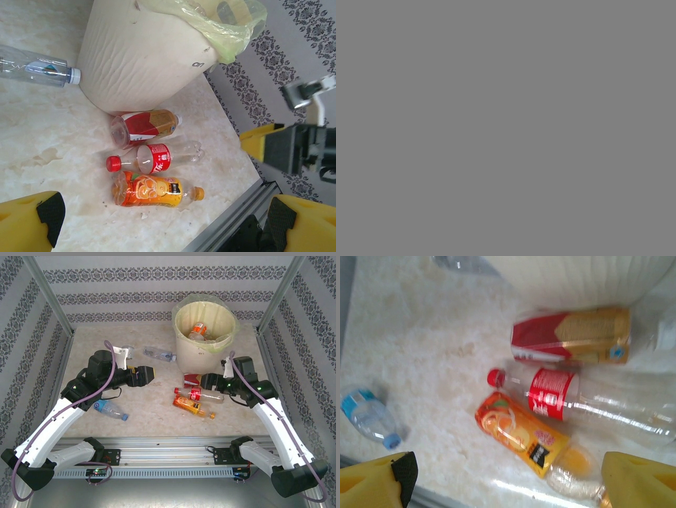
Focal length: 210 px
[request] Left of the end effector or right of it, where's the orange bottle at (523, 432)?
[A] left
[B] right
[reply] B
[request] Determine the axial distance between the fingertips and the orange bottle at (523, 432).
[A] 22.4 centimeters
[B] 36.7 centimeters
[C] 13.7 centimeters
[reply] C
